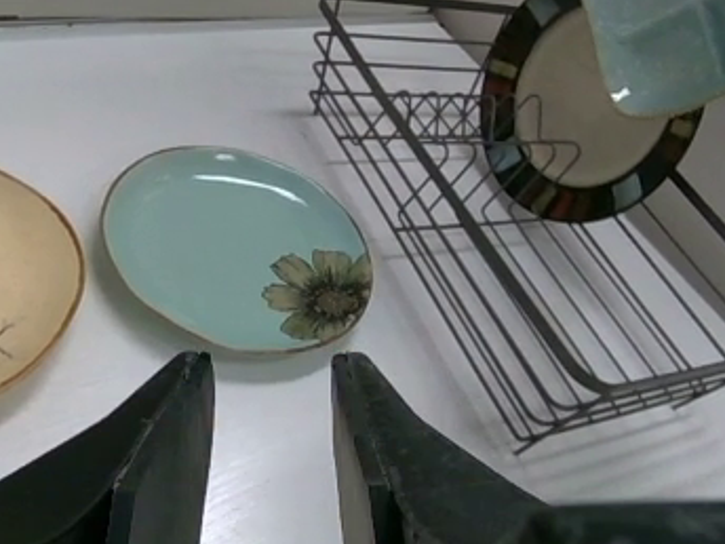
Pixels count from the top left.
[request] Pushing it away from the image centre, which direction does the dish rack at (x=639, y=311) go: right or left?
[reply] right
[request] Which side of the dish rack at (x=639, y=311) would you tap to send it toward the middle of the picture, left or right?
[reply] right
